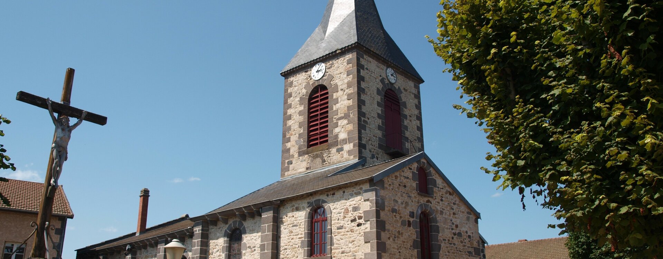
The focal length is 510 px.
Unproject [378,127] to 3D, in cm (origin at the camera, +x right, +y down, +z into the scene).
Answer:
(165, -5, 1759)

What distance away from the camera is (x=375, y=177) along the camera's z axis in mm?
12203

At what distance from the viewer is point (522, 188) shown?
8.33m

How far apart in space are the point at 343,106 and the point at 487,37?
30.4 ft

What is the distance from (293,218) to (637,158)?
30.4 ft

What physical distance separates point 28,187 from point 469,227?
20.5m

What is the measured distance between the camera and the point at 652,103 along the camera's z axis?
619 cm

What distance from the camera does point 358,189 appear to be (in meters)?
12.7

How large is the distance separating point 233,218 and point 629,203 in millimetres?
11497

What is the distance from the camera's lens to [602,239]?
7.28m

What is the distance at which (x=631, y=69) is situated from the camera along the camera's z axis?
6.45 meters

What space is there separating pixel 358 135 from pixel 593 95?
970 centimetres

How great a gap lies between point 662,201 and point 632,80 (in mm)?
1593

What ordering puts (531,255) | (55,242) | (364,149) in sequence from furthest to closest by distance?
(531,255) > (55,242) > (364,149)

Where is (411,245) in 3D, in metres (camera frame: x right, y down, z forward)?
(2.08, 2.99, 13.09)

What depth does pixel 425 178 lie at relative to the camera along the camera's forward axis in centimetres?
1445

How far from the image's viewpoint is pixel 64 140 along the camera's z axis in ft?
26.9

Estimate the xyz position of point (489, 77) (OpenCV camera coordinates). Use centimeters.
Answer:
(258, -84, 827)

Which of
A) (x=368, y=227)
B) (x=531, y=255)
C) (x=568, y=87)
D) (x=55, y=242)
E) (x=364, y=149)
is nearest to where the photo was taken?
(x=568, y=87)

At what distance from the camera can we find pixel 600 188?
6.85 m

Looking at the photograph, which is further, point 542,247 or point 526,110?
point 542,247

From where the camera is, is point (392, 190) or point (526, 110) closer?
point (526, 110)

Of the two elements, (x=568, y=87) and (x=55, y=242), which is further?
(x=55, y=242)
